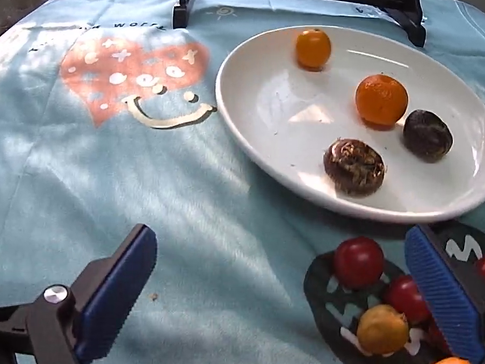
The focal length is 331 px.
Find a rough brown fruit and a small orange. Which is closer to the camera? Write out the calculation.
Rough brown fruit: pixel (354, 166), depth: about 21.0 cm
Small orange: pixel (313, 49), depth: about 32.3 cm
Comparison: 21.0 < 32.3
Answer: rough brown fruit
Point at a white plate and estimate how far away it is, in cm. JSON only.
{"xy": [274, 128], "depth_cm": 26.2}
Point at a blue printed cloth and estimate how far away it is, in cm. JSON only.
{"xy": [92, 170], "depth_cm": 20.7}
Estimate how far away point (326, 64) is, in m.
0.34
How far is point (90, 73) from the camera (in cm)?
27.9
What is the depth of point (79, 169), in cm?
20.5
